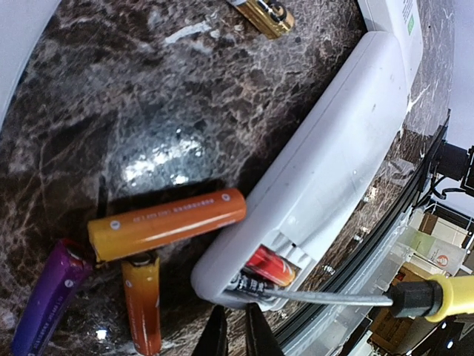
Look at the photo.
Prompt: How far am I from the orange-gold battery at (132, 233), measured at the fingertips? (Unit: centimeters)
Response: Distance is 6.2 centimeters.

